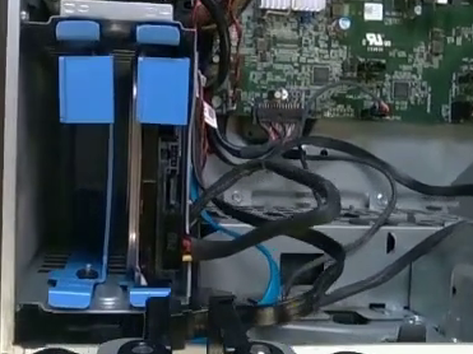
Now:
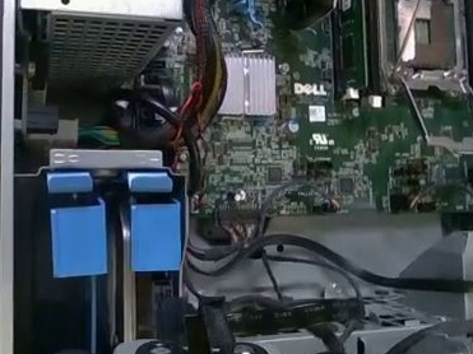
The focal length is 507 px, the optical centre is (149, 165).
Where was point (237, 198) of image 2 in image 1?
[278, 95]
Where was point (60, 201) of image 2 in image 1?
[69, 50]
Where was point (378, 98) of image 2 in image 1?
out of view
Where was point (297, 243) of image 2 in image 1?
[342, 149]
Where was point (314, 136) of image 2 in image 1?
[368, 36]
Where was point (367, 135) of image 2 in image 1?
[430, 37]
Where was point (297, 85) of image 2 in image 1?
out of view
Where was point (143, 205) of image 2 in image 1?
[150, 58]
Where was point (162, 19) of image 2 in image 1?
out of view
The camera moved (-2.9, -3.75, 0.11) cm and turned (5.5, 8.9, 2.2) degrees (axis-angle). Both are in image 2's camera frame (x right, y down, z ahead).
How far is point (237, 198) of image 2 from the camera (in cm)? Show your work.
Same point in image 1: (278, 95)
Lens distortion: small
Corrected for the turn = (278, 95) rotated by (-5.5, -8.9, -2.2) degrees = (194, 142)
Parallax in y = 142 - 198 = -56 px
Pixels from centre = 142 - 165 = -23 px
Depth = (focal length · move down - pixels from centre · move ahead) / parallax = (507 · (-3.75) - (-23) · 0.11) / (-56) = (-1901.25 - (-2.53)) / (-56) = -1898.72 / (-56) = 33.9 cm
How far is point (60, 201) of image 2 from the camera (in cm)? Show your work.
Same point in image 1: (69, 50)
Lens distortion: small
Corrected for the turn = (69, 50) rotated by (-5.5, -8.9, -2.2) degrees = (-16, 102)
Parallax in y = 102 - 201 = -99 px
Pixels from centre = 102 - 165 = -63 px
Depth = (focal length · move down - pixels from centre · move ahead) / parallax = (507 · (-3.75) - (-63) · 0.11) / (-99) = (-1901.25 - (-6.93)) / (-99) = -1894.32 / (-99) = 19.1 cm
